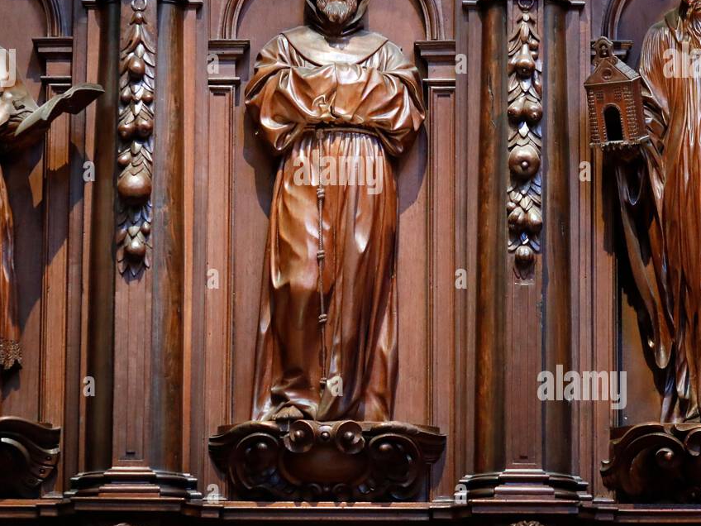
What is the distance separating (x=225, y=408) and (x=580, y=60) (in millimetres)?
2980

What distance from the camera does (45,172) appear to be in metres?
15.7

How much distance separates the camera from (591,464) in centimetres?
1540

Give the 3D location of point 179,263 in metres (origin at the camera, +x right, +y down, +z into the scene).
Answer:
(-1.00, 0.00, 15.40)

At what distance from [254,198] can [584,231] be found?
198cm

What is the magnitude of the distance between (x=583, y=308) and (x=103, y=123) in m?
3.05

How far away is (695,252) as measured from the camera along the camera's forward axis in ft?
50.5

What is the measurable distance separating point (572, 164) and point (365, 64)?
137 centimetres

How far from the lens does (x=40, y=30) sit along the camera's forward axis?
15.9m

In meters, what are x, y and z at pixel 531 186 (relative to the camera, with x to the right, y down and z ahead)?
(1.07, -0.45, 15.41)

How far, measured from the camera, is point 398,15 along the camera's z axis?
1587 centimetres

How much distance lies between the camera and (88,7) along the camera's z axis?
1575 cm

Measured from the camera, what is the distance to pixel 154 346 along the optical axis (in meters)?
15.2

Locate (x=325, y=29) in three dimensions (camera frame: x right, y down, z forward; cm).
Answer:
(-15, -140, 1570)

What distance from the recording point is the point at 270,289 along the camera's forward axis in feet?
50.6

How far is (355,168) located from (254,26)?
1.17 meters

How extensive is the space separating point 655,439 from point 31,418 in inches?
144

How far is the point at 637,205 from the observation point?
1555 cm
